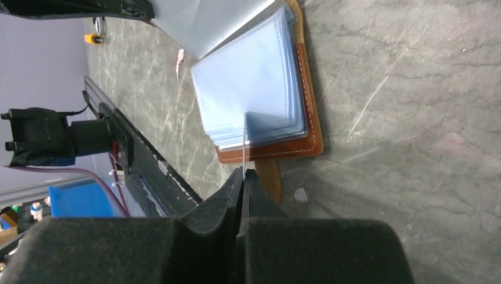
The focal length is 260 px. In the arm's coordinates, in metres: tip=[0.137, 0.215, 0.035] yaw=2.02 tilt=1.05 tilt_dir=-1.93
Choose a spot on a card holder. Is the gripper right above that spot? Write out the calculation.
Card holder: pixel (310, 112)
Going straight down, the gripper lands at: (270, 166)
Error right in the picture ≈ 0.029 m
Error up in the picture ≈ 0.036 m
Picture right, in the arm's axes = (cos(yaw), sin(yaw)) = (cos(2.02), sin(2.02)) = (-0.434, 0.901)
Picture up, in the arm's axes = (-sin(yaw), cos(yaw)) = (-0.901, -0.434)
Move = error right × picture right + error up × picture up = 0.029 × (-0.434, 0.901) + 0.036 × (-0.901, -0.434) = (-0.045, 0.011) m
New position = tip + move = (0.137, 0.215) + (-0.045, 0.011) = (0.092, 0.226) m
Distance to move = √((-0.045)² + 0.011²) = 0.046 m
Lined up (within 0.02 m)? 0.046 ≥ 0.02, so no
